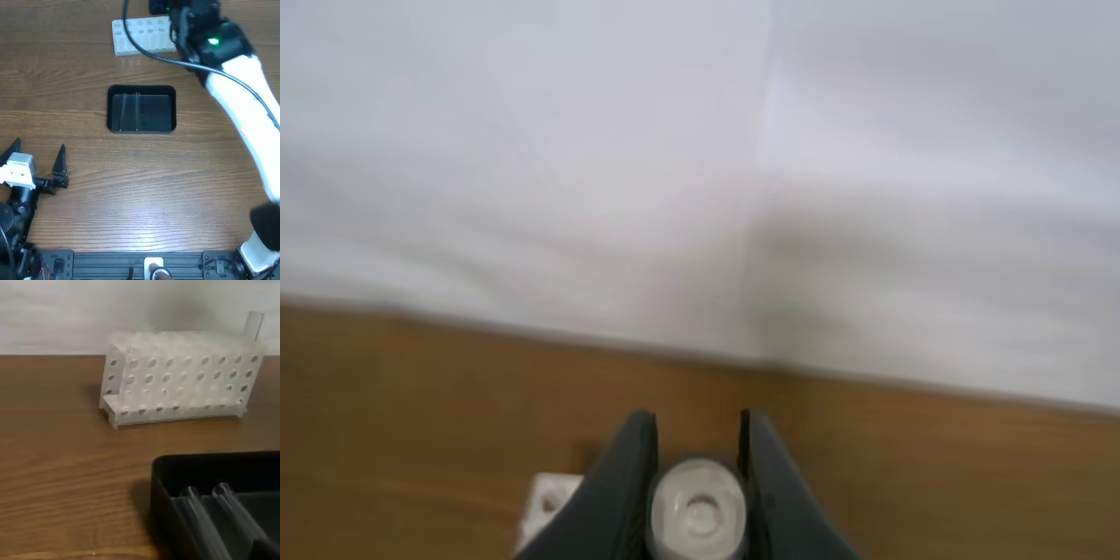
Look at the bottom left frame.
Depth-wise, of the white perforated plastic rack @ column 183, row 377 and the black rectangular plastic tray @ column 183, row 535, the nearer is the black rectangular plastic tray.
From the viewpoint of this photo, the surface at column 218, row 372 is 0.510 metres away.
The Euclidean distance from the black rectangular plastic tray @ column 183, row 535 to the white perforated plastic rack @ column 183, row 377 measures 0.224 metres.
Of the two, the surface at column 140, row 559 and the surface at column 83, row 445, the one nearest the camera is the surface at column 140, row 559.
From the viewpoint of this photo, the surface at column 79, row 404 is 0.514 metres away.
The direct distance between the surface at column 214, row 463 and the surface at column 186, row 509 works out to 0.049 metres.
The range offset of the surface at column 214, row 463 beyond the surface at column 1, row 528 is 0.071 metres.
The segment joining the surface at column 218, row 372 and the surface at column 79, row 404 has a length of 0.167 metres.
